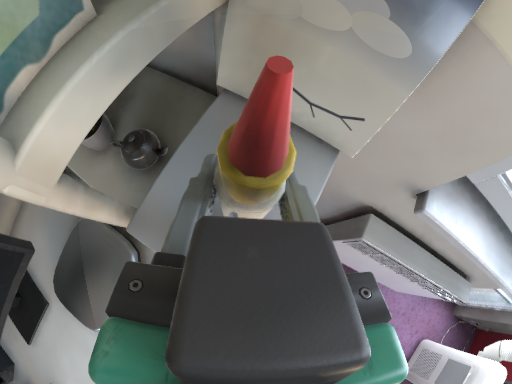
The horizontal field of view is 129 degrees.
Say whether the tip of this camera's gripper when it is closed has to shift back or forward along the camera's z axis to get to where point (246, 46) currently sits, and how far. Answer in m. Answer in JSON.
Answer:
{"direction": "forward", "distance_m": 0.063}

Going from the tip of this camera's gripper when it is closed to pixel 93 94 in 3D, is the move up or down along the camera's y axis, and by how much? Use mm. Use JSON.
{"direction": "up", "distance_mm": 51}

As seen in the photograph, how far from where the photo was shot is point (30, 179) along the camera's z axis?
10.0cm

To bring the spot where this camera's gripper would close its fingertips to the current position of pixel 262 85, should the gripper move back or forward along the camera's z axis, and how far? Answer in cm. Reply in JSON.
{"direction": "back", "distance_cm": 12.0}

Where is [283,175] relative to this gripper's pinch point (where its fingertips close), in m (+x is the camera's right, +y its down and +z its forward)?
(0.016, 0.013, -0.082)

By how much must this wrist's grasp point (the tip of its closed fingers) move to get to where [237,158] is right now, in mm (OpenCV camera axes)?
(-1, 7, -89)

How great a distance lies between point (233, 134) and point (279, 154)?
0.017 meters

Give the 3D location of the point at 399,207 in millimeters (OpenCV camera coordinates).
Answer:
(348, 38, 474)

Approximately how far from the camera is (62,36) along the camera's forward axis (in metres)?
0.100

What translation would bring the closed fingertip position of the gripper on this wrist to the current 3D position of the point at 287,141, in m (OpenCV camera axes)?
(0.016, 0.002, -0.093)

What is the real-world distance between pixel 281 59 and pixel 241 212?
0.279 feet

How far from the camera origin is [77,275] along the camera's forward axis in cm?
37.6

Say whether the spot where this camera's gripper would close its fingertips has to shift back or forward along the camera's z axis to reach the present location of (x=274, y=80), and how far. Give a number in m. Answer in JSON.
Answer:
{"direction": "back", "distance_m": 0.123}

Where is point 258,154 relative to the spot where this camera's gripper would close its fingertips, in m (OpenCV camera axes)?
(0.007, 0.007, -0.097)

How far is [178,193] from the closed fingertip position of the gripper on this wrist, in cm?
13.1

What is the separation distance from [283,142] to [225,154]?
0.026 meters

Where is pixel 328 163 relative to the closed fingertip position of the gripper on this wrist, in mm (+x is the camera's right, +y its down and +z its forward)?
(103, -19, 124)

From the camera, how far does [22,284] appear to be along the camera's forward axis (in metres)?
0.365

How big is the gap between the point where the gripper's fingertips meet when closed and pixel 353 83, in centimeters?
15.3

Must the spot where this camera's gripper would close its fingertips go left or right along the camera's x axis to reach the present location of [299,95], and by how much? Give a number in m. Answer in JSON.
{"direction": "right", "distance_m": 0.059}
